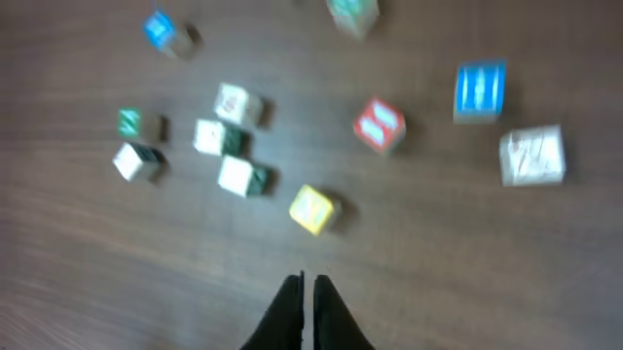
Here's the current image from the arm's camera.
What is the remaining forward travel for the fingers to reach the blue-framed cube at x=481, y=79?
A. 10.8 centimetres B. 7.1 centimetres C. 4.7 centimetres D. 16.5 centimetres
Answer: D.
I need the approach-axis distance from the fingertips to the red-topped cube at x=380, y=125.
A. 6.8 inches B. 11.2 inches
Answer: A.
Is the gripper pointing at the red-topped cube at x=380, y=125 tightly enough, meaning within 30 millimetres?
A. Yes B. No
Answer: B.
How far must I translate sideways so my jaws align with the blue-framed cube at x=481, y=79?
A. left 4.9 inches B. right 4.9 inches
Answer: B.
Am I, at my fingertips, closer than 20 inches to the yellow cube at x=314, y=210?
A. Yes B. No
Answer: A.
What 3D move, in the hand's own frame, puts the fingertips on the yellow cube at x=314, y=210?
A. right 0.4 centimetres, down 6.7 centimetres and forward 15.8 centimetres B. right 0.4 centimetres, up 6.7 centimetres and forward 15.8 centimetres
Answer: A.
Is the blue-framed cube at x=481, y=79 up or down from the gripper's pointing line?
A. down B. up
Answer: B.
